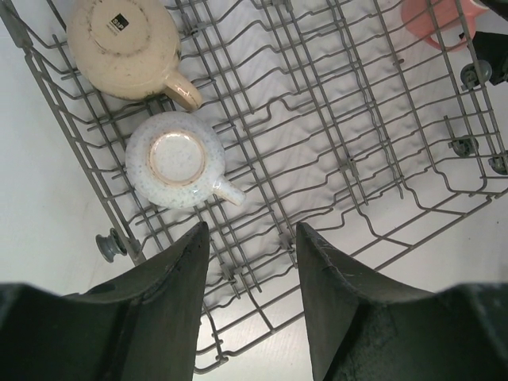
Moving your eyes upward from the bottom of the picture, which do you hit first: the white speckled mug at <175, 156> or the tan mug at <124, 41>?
the white speckled mug
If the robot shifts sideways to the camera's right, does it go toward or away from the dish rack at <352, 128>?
toward
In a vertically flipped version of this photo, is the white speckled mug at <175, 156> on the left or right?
left
